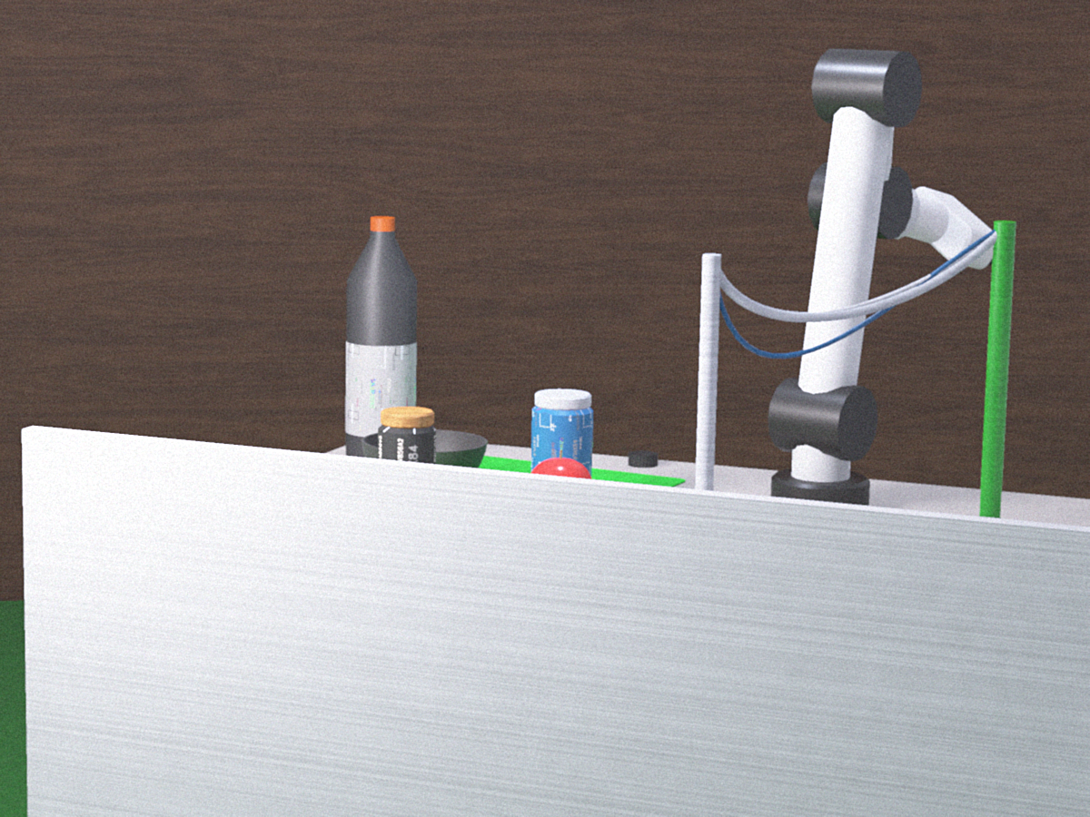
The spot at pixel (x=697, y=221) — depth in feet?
18.3
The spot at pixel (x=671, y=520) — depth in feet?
7.7
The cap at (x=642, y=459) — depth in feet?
10.4
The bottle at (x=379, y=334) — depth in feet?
10.2
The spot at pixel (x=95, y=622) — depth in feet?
8.5
